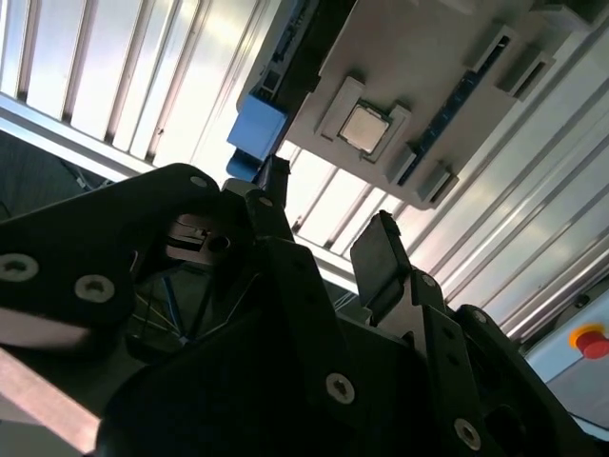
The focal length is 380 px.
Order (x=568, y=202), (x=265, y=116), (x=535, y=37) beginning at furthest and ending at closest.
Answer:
1. (x=568, y=202)
2. (x=535, y=37)
3. (x=265, y=116)

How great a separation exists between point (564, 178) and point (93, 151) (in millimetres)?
455

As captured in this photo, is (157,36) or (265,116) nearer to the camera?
(265,116)

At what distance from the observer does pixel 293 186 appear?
0.373m

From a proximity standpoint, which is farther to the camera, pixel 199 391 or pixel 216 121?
pixel 216 121

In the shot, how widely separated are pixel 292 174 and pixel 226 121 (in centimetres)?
7.8

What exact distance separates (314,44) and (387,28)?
15.7 centimetres

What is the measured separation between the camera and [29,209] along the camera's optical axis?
1.373 metres

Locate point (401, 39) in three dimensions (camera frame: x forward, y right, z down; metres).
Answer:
(0.294, 0.077, -0.146)

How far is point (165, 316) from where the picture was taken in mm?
1568

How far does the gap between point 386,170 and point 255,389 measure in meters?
0.305

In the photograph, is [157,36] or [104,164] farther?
[104,164]

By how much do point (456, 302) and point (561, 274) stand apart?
0.116 meters

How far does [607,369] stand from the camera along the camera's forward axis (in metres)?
0.435

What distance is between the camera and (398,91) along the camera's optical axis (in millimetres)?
314

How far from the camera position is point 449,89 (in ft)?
1.022

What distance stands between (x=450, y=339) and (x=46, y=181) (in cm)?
155.1

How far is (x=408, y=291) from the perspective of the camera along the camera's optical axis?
117mm

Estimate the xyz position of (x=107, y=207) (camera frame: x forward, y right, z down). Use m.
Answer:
(0.084, -0.044, -0.004)

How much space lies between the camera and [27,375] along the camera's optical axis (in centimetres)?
6.0

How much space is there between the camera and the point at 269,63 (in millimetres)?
170

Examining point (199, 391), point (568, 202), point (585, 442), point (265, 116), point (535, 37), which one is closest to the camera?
point (199, 391)

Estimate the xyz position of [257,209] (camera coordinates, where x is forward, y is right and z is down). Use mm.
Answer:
(111, -13, -5)
